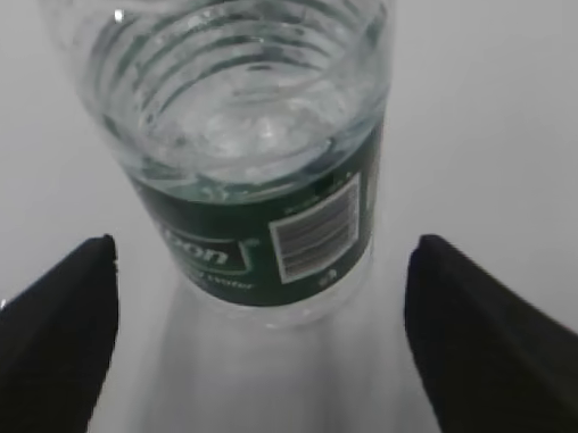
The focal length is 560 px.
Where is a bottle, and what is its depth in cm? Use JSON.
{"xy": [196, 98], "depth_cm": 22.1}
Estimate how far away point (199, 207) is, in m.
0.101
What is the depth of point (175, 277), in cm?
17.6
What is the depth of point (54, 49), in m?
0.252
